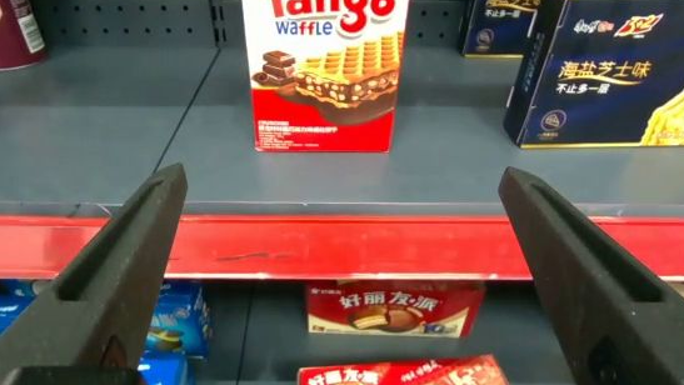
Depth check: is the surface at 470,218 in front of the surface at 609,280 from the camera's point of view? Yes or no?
no
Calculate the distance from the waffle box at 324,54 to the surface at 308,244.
12 cm
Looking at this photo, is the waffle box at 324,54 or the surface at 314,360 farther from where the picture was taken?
the surface at 314,360
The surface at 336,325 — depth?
61 cm
